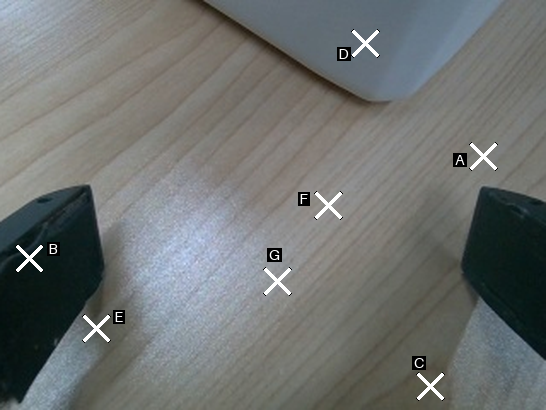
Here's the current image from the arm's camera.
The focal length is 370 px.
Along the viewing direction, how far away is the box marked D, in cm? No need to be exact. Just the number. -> 10
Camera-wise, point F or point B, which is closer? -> point B
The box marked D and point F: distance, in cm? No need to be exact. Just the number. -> 4
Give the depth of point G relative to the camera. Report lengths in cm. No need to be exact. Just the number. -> 10
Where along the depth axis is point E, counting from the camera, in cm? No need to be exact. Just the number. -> 9
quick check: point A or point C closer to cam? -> point C
